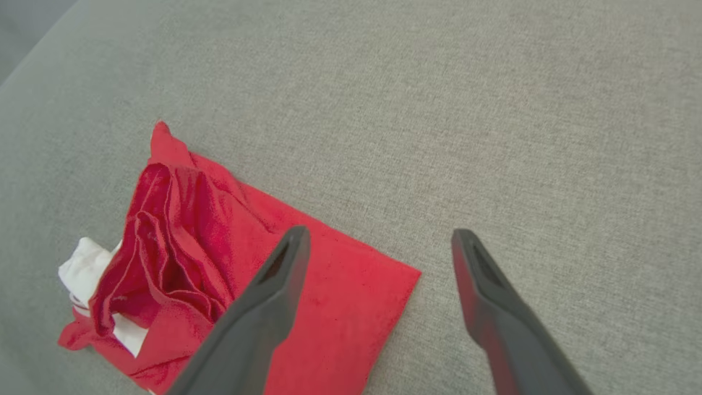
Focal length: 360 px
> Point column 32, row 317 and point column 559, row 115: which is further from the camera?
(A) point column 32, row 317
(B) point column 559, row 115
A
> Which is more close to camera, point column 426, row 11 or point column 155, row 7?
(A) point column 155, row 7
(B) point column 426, row 11
B
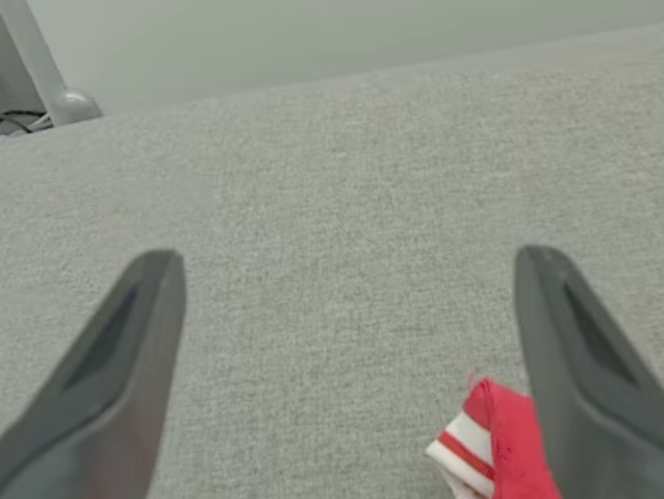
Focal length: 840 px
> Point column 640, row 163 and point column 205, row 479: which is further from the camera?
(A) point column 640, row 163
(B) point column 205, row 479
A
> Which is more close to camera, point column 506, row 41 or point column 603, row 455?
(A) point column 603, row 455
(B) point column 506, row 41
A
